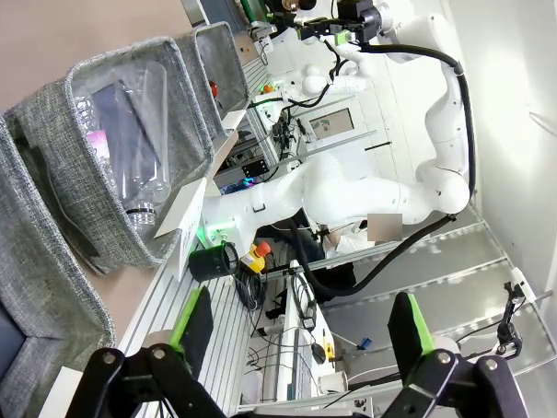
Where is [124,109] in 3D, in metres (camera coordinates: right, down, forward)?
(-0.238, -0.156, 0.465)

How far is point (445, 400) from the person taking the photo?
8.7cm

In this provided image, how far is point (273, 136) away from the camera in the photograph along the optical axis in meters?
2.038

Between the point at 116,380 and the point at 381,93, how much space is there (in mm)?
3244

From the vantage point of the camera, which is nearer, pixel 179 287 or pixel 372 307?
pixel 179 287

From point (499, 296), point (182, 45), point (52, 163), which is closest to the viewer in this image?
point (52, 163)

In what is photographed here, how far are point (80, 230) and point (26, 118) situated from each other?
12.4cm

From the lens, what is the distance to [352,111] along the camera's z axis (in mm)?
2526

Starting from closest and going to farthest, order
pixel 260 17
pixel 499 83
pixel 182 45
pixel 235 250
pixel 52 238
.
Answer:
pixel 52 238, pixel 182 45, pixel 235 250, pixel 260 17, pixel 499 83

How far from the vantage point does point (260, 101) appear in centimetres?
175.2

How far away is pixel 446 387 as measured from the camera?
0.086 metres

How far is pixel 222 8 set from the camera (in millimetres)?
1443

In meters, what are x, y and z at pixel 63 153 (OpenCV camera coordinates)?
(-0.188, -0.050, 0.249)

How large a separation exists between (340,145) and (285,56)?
38.16 inches

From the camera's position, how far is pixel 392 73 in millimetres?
2835

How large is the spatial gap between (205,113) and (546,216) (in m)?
2.731

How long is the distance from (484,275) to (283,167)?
2.340 metres

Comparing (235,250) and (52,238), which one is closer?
(52,238)

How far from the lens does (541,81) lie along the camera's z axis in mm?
1672

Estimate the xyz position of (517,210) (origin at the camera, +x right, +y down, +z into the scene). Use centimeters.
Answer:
(218.3, -0.3, 250.0)

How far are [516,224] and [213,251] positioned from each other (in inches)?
117.19

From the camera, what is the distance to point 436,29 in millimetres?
590

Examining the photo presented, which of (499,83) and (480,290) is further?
(480,290)
